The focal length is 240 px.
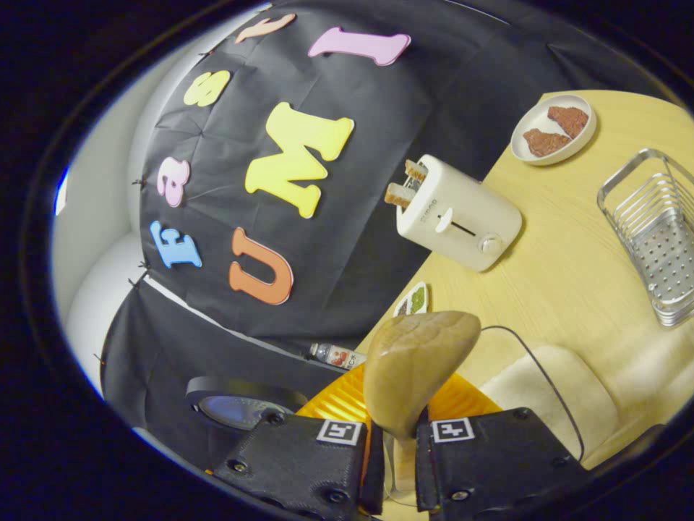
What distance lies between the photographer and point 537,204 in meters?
0.259

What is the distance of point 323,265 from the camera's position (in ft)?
2.654

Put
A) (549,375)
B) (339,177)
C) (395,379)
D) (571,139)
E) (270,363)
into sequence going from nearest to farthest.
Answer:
(395,379), (549,375), (571,139), (339,177), (270,363)

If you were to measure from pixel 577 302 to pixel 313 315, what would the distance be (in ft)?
2.890

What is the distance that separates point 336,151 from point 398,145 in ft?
0.587

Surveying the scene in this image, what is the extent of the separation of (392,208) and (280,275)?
1.631ft

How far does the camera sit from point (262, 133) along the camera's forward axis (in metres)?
0.640

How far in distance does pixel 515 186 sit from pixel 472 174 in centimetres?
22.3

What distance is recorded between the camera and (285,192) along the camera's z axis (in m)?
0.726

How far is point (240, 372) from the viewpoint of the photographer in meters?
1.146

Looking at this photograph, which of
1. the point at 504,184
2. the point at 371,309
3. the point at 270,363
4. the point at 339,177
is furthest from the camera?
the point at 270,363

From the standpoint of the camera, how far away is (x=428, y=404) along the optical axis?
8.1 centimetres

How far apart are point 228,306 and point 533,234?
1.205 meters

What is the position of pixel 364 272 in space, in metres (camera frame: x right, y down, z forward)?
(0.058, 0.045, 0.778)

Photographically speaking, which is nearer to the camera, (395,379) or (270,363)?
(395,379)

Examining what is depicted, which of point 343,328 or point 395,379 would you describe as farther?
point 343,328

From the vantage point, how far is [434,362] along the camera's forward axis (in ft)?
0.212

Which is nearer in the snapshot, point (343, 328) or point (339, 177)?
point (339, 177)

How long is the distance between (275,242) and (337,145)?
1.420ft

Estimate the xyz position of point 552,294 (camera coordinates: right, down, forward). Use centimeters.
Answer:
(22.8, 4.4, 18.5)

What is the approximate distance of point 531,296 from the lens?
21.9 centimetres

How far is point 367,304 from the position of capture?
2.746ft

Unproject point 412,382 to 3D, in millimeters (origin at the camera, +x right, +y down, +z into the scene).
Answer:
(20, 47, 67)
